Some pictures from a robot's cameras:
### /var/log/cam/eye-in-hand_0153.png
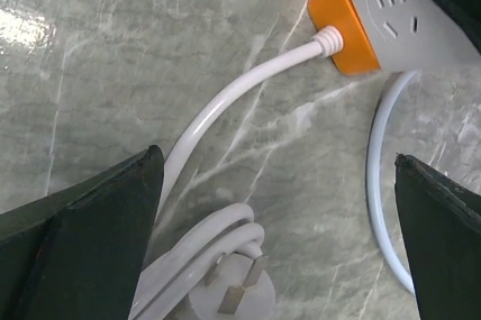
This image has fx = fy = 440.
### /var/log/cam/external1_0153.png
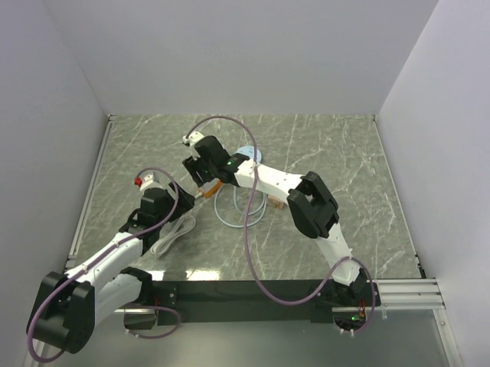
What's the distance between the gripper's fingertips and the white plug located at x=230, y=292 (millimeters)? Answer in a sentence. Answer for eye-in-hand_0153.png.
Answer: The white plug located at x=230, y=292 is located 58mm from the end effector's fingertips.
